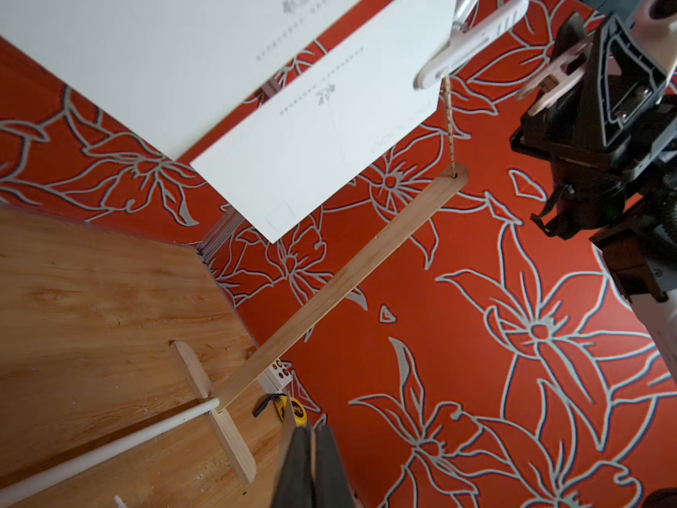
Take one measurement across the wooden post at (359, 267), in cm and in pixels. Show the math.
Actual span ≈ 43.4 cm
Opposite edges: (219, 400), (465, 167)
Span in the image = √((465 − 219)² + (400 − 167)²) = 339 px
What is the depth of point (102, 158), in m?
0.51
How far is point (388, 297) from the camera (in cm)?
68.4
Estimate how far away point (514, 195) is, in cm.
61.3
